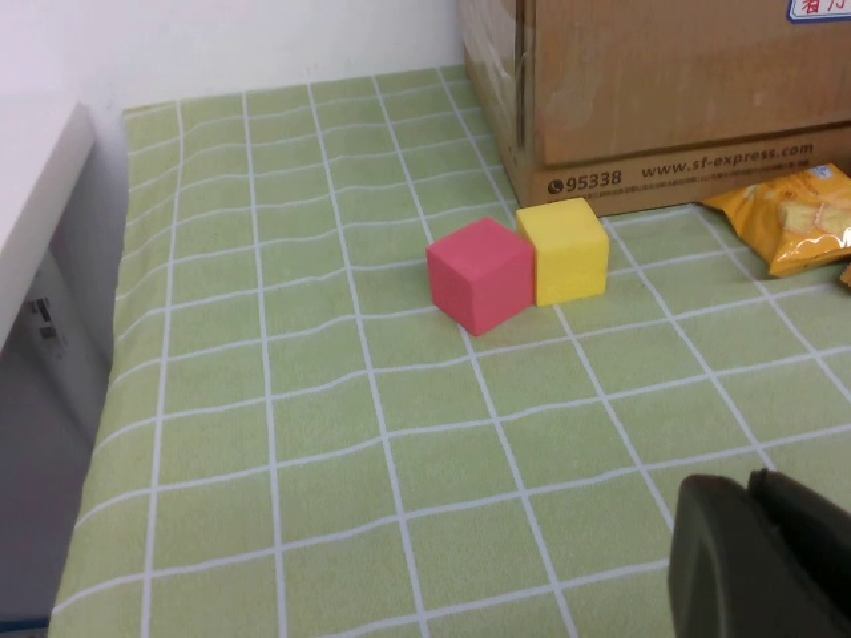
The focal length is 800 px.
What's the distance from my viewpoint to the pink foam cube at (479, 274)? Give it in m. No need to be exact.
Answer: ~0.37 m
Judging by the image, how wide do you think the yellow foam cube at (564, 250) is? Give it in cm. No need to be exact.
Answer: ~4 cm
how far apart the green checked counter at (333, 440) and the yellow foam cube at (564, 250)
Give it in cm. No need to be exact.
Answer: ~14 cm
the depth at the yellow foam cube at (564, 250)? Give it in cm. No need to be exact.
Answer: ~38 cm
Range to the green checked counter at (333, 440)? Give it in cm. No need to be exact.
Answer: ~35 cm
